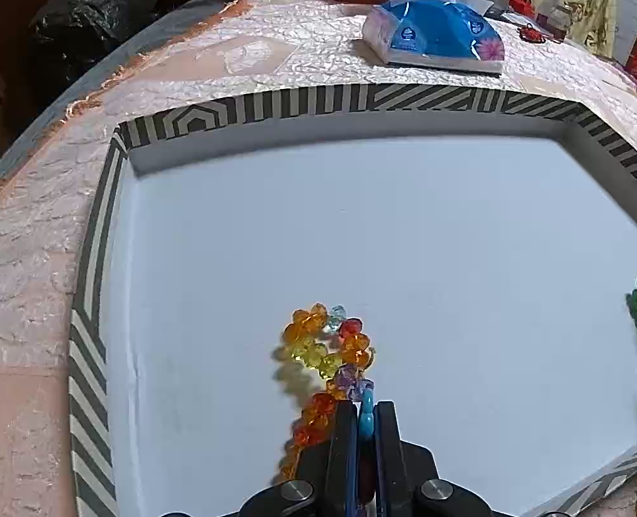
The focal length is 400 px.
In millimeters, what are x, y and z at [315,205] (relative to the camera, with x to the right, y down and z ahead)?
(-1, -26, 194)

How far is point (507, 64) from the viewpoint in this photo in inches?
16.28

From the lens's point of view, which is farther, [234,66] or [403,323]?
[234,66]

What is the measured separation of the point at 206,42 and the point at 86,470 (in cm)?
44.3

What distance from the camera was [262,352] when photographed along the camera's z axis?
0.141m

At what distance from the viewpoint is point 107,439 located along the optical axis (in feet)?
0.335

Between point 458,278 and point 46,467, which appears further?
point 458,278

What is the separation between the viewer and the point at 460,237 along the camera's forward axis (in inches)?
7.24

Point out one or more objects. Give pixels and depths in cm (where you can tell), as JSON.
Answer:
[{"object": "multicoloured bead bracelet", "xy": [324, 344]}, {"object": "wide white tray", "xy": [250, 114], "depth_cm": 20.8}]

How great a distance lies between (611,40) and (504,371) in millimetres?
3207

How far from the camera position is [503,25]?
22.25 inches

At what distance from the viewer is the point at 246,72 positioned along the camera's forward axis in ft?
1.066

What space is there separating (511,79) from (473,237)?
0.303 m

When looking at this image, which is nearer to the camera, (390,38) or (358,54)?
(390,38)

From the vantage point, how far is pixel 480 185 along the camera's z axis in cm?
21.4

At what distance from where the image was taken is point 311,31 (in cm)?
42.1

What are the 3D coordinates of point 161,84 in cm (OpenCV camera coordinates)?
(-14.2, -16.0, 31.3)

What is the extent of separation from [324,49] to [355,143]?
8.29 inches
